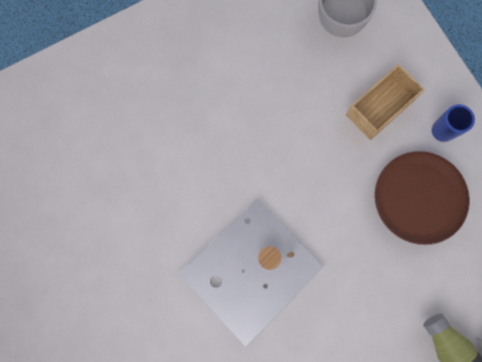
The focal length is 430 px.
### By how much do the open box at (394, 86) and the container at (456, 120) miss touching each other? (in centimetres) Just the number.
4

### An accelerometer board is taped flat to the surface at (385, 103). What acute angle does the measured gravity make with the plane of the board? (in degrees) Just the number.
90

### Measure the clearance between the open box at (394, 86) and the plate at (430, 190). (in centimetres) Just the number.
4

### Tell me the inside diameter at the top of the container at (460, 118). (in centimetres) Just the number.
3

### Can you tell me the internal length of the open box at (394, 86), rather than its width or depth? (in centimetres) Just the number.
9

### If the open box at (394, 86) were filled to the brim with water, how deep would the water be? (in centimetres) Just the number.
3

